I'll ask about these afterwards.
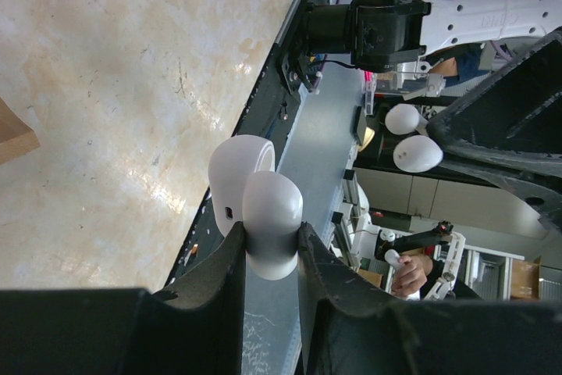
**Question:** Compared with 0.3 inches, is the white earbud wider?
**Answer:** yes

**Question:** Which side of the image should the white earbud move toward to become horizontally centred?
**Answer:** left

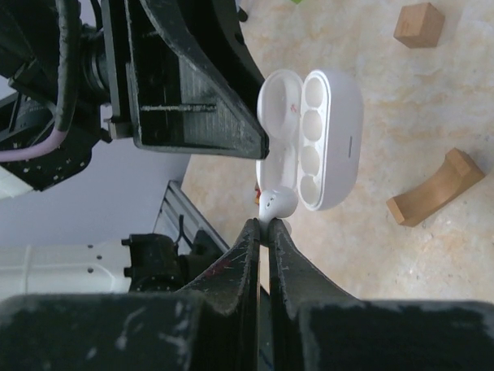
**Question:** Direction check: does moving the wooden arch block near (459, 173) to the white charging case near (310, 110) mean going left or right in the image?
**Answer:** left

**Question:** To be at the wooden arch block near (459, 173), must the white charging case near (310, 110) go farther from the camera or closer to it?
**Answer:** farther

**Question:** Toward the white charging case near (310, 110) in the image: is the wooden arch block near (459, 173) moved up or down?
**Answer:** up

